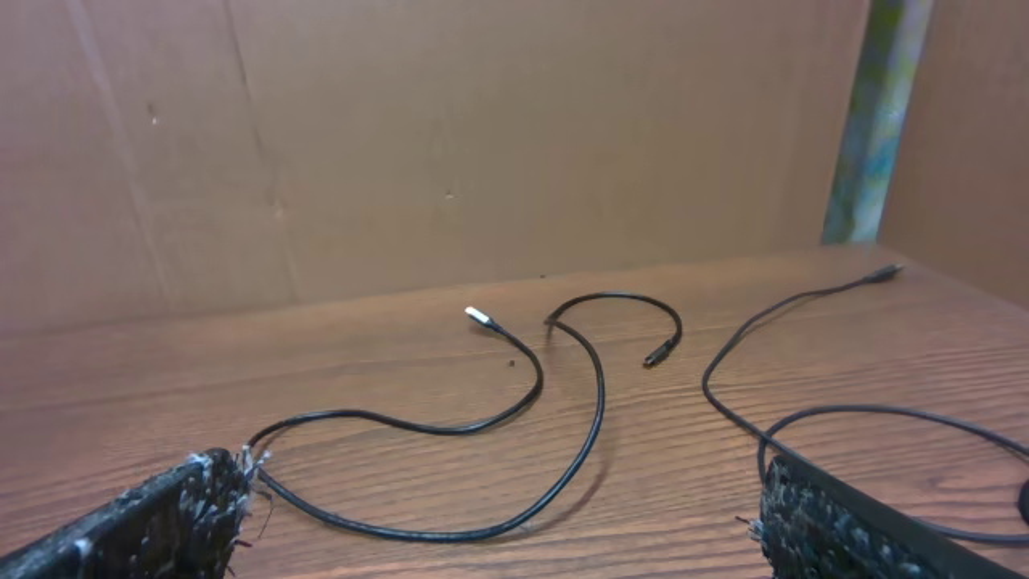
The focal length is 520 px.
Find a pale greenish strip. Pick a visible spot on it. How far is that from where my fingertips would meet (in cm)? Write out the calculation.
Where the fingertips would meet: at (508, 478), depth: about 9.5 cm
Pale greenish strip: at (877, 111), depth: about 61.9 cm
Ahead = object depth - fingertip depth = 61.9 - 9.5 = 52.4 cm
Right of the fingertips: about 44.0 cm
Down from the fingertips: about -24.5 cm
Straight-line distance = sqrt(ahead^2 + right^2 + down^2) = sqrt(52.4^2 + 44.0^2 + (-24.5)^2) = 72.7 cm
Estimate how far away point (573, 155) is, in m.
0.591
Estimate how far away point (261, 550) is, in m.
0.308
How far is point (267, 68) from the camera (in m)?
0.526
